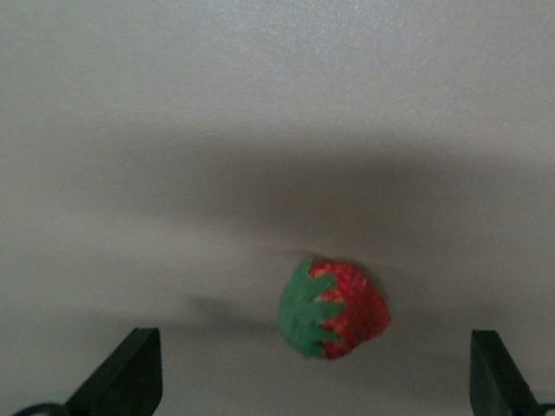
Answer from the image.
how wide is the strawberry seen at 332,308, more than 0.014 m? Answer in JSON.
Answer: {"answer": true}
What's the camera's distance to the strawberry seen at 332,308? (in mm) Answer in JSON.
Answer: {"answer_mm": 163}
